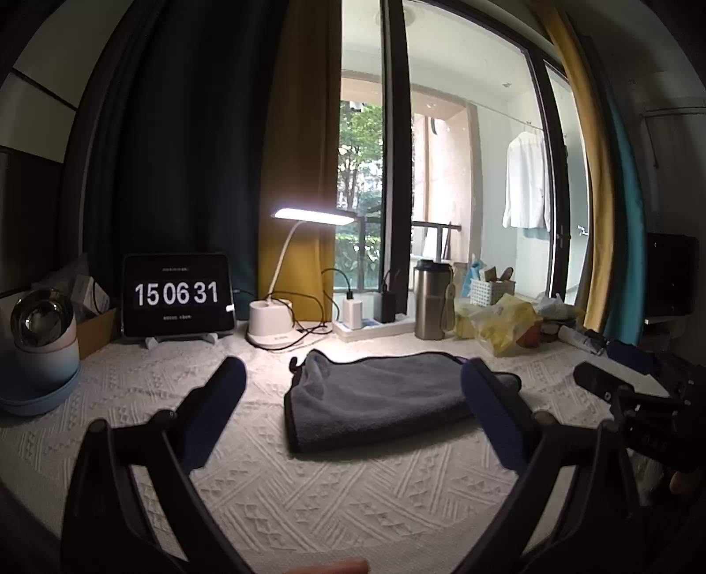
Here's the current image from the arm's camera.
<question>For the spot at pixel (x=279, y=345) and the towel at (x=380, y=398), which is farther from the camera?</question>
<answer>the spot at pixel (x=279, y=345)</answer>
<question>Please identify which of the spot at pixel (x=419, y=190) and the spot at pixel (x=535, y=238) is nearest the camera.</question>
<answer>the spot at pixel (x=535, y=238)</answer>
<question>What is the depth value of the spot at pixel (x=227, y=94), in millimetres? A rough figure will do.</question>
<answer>around 457mm</answer>
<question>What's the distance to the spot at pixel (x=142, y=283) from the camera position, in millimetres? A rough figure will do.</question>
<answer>around 437mm</answer>
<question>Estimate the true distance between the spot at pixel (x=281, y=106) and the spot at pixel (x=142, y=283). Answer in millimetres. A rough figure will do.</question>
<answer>around 476mm</answer>
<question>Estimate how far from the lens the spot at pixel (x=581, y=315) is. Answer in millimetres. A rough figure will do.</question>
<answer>around 511mm</answer>
